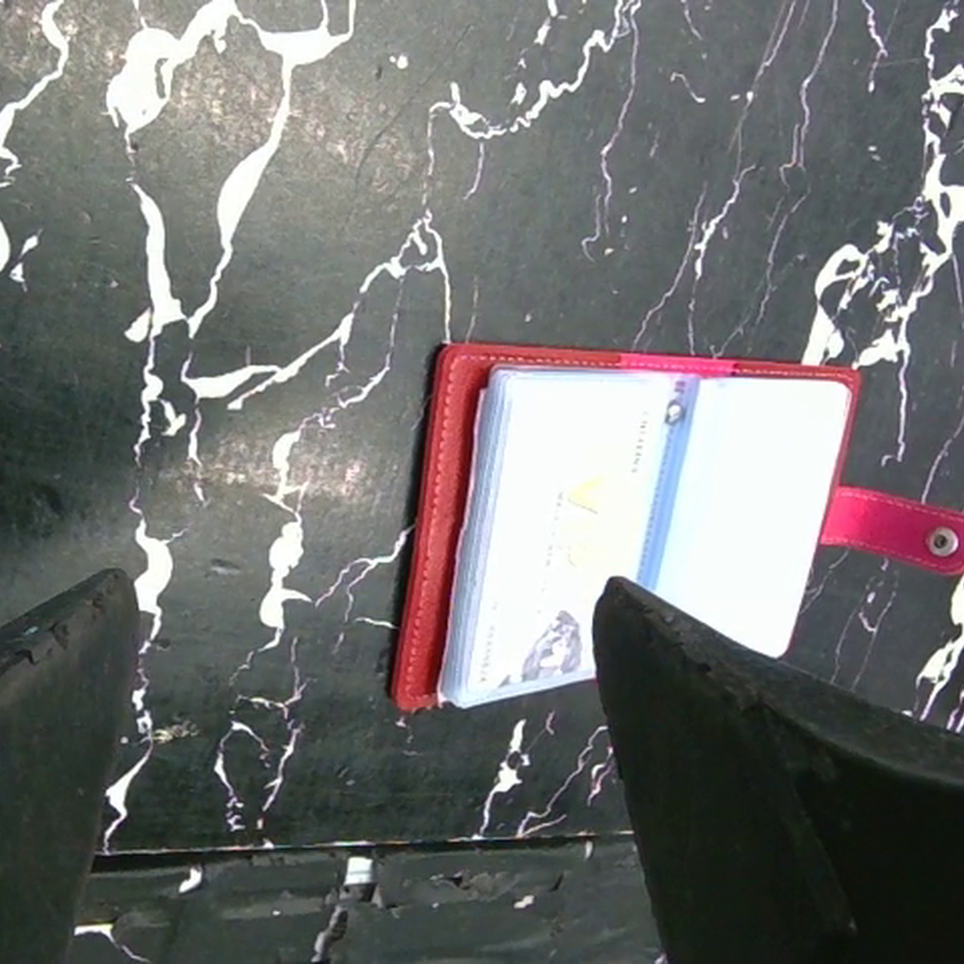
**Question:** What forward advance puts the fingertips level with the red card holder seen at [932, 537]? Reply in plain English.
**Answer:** Projected onto the approach axis, the distance from the fingertips to the red card holder comes to 3.5in.

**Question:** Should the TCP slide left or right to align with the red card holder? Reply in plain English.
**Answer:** The side of the gripper that the red card holder is on is the right.

